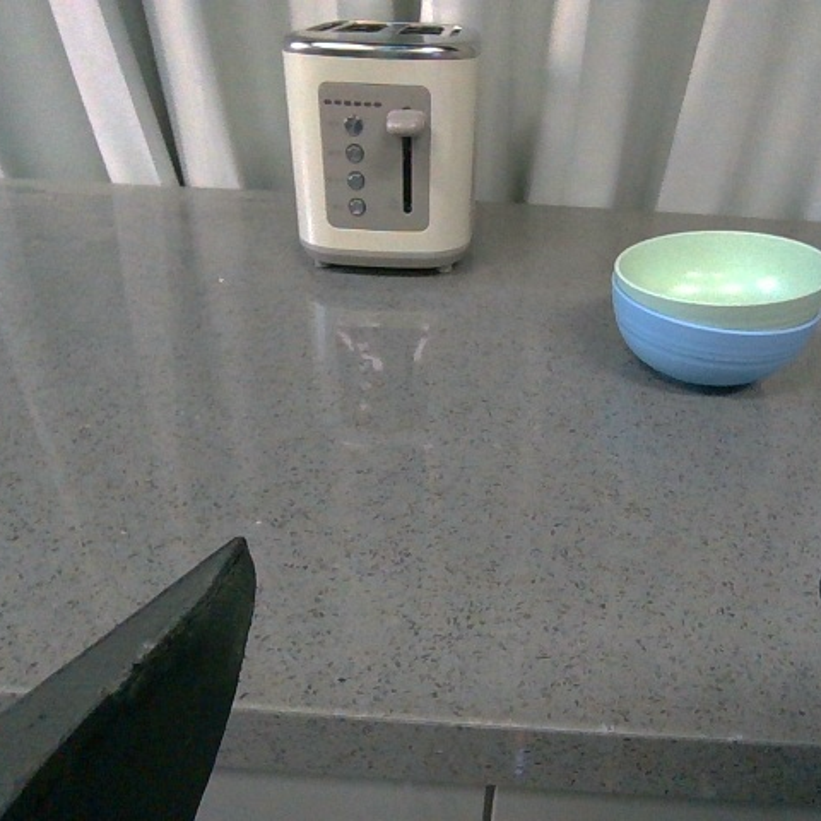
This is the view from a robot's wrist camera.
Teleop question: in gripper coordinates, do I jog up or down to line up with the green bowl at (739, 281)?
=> down
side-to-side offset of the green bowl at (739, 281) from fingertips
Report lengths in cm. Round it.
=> right 18 centimetres
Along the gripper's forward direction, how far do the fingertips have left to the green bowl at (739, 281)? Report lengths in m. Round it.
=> 0.39 metres
